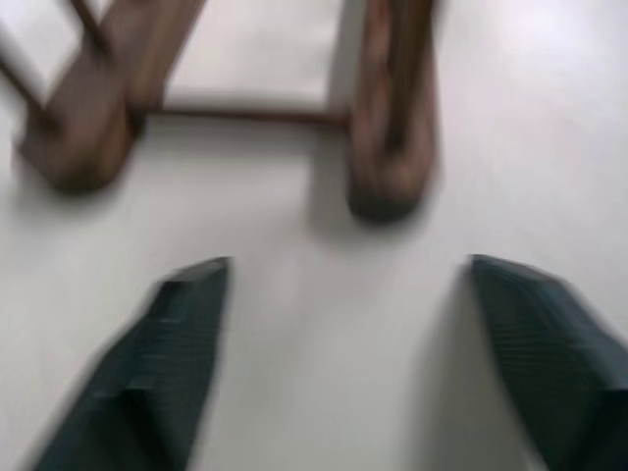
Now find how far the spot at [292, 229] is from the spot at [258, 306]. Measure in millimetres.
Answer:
24 mm
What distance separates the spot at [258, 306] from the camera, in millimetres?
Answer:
98 mm
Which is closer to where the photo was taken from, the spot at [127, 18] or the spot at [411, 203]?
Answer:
the spot at [411, 203]
